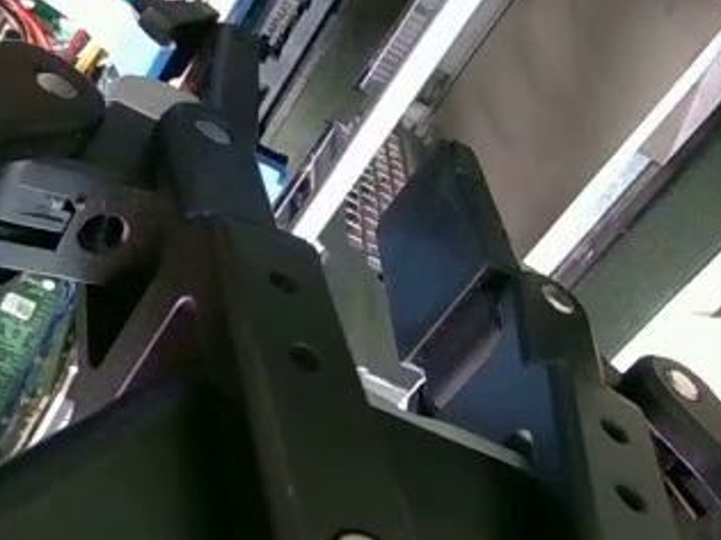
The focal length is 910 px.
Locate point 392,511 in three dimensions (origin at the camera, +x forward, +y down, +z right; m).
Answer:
(0.072, 0.018, 0.002)

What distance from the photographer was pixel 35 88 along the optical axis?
0.101 meters

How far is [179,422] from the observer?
0.256 ft

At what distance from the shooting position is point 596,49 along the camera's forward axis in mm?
239

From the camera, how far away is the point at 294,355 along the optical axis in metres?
0.084

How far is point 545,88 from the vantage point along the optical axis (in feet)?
0.864

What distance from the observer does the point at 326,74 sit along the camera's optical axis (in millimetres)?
174

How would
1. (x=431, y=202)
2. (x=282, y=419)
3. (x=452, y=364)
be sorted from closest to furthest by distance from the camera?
(x=282, y=419), (x=452, y=364), (x=431, y=202)

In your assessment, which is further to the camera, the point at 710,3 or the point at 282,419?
the point at 710,3

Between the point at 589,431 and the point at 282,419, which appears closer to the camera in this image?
the point at 282,419

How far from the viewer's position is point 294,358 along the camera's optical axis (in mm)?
84

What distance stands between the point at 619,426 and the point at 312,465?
0.044m

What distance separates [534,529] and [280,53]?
0.108 meters

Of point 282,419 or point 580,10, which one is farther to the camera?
point 580,10

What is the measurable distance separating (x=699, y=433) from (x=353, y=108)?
0.090m

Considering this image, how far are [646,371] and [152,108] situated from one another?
2.98 inches

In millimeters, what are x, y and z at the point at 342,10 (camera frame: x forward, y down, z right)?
(167, -49, -4)

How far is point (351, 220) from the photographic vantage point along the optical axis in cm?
26.4

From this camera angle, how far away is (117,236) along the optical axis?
108mm

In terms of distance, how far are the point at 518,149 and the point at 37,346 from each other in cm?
23.7

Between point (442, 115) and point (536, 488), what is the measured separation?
9.86 inches

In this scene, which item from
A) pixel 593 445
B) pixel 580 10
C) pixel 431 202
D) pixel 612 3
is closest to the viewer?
pixel 593 445

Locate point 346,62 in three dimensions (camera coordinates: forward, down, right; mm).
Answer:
(173, -40, -3)
